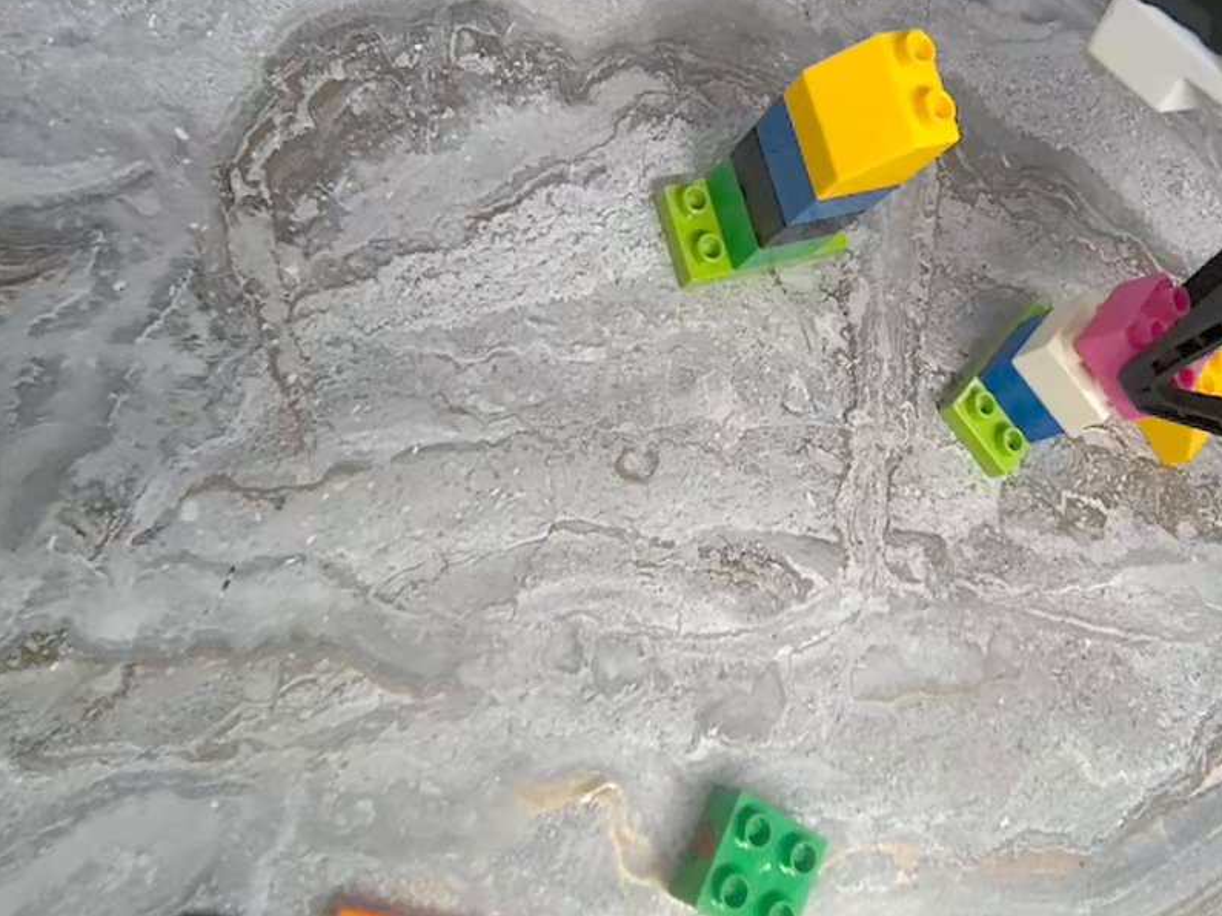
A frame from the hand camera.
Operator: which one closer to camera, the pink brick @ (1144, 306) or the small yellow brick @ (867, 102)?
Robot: The nearer one is the small yellow brick.
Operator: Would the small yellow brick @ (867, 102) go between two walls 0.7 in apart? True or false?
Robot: false
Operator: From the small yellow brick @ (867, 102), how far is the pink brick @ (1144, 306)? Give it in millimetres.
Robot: Approximately 121 mm.
